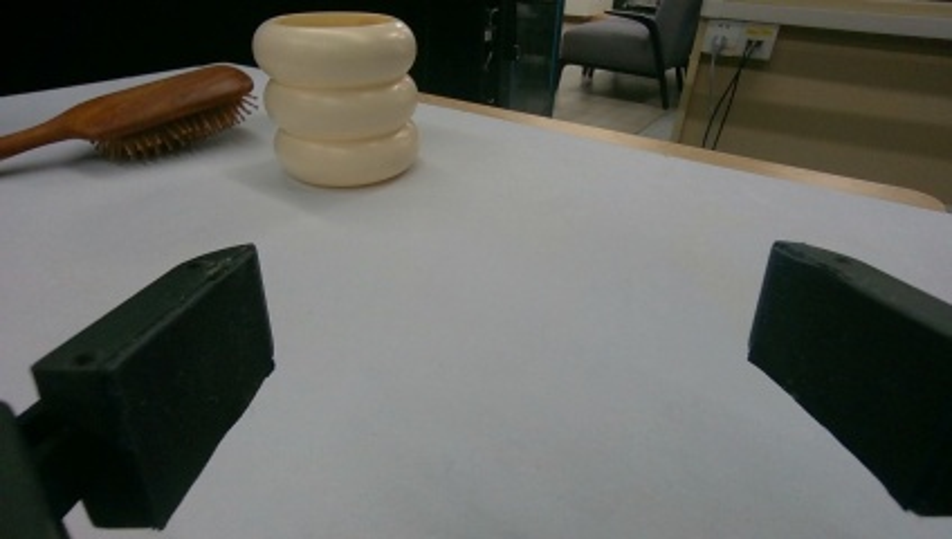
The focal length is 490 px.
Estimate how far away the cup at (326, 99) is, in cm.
31.7
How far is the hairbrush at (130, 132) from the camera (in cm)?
35.4
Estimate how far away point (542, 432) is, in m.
0.17
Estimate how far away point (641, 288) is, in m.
0.24
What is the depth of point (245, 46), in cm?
133.2
